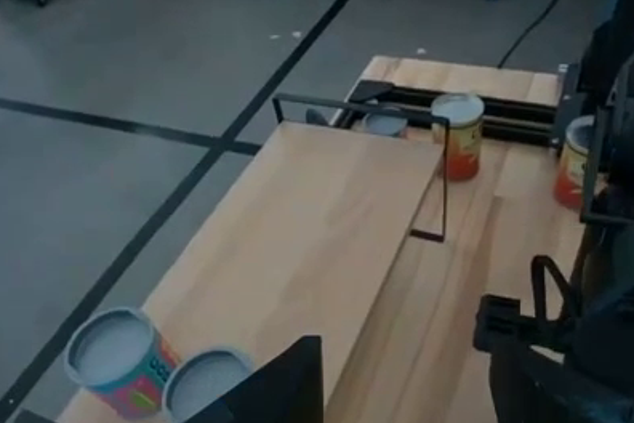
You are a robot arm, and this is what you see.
1. Work out how far the gripper fingertips are from the can at (119,359). Use cm. Leave out the unit.
32.2
